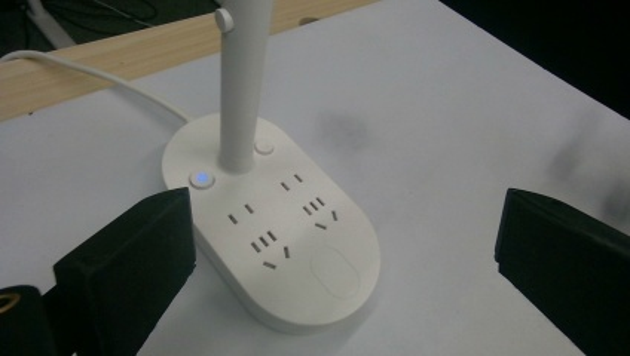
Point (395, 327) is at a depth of 22.2 cm.
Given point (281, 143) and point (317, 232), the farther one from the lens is point (281, 143).
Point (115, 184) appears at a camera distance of 23.2 cm.
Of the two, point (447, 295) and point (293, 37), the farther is point (293, 37).
